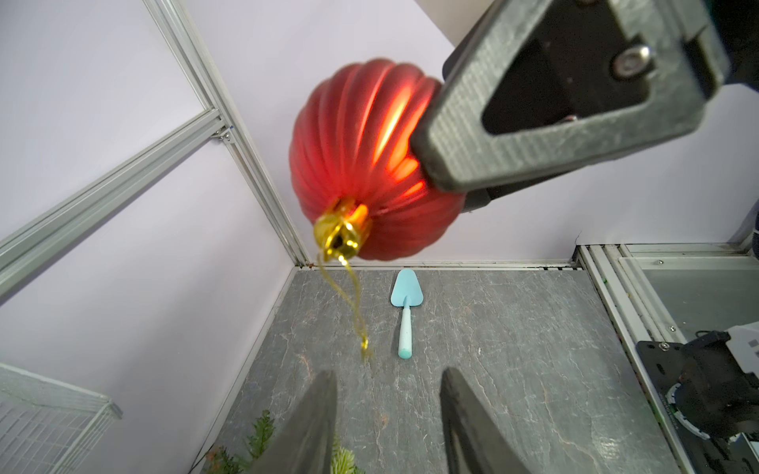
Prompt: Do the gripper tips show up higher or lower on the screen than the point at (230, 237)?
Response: lower

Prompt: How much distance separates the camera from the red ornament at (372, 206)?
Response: 6.4cm

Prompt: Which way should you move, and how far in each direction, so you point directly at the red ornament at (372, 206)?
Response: 0.3cm left, 6.5cm up

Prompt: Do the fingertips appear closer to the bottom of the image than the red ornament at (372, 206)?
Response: yes

